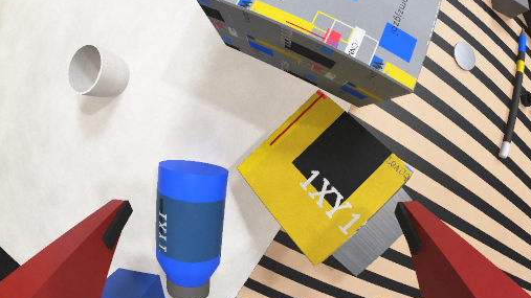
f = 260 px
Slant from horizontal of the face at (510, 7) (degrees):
90°
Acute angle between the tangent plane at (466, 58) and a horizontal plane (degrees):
0°
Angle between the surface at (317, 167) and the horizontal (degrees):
30°
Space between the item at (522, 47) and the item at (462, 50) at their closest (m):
0.052 metres
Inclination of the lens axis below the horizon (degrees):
84°
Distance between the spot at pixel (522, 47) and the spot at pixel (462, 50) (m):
0.082 metres
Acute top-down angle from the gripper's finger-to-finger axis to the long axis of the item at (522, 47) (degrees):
67°
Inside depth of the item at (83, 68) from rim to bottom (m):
0.033 metres
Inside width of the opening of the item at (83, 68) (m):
0.031 metres
